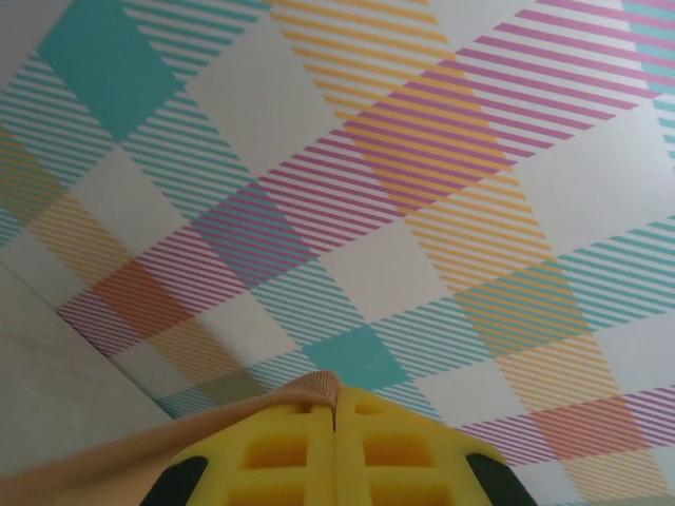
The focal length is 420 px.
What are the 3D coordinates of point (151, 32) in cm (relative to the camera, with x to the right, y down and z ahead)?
(-12.8, -15.8, 29.2)

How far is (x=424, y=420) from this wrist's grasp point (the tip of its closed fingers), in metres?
0.03

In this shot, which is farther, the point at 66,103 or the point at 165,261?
the point at 165,261

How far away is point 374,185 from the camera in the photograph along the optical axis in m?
0.32

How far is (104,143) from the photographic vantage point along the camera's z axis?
353mm

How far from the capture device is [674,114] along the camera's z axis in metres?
0.25

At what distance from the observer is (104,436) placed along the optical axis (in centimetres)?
48.9

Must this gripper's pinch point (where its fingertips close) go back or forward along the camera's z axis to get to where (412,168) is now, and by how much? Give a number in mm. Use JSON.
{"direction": "forward", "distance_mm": 216}

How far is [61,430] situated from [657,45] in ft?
2.04

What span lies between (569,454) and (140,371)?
520mm

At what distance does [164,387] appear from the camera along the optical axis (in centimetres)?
54.3

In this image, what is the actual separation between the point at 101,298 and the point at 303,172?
0.30m

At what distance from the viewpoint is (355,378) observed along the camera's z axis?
0.46m

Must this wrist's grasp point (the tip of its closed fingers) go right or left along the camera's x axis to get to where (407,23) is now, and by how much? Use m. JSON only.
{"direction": "right", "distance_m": 0.047}

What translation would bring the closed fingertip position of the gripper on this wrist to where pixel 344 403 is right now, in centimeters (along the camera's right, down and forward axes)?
(0.2, -0.6, -1.2)

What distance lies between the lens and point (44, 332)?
0.48 metres

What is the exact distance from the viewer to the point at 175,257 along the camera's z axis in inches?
16.16

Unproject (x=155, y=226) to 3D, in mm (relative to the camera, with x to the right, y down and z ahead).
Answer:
(-168, -27, 393)

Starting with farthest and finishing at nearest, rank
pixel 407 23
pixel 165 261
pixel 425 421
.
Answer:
pixel 165 261, pixel 407 23, pixel 425 421

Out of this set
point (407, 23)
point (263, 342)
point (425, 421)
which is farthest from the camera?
point (263, 342)

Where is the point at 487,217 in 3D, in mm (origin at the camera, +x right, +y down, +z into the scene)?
(120, -28, 317)

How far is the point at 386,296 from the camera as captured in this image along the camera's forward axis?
382 mm

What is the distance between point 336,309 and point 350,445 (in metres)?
0.34

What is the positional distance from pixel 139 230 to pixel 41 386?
22.5 cm

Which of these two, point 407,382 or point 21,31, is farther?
point 407,382

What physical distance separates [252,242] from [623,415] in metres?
0.40

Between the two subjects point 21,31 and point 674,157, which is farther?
point 21,31
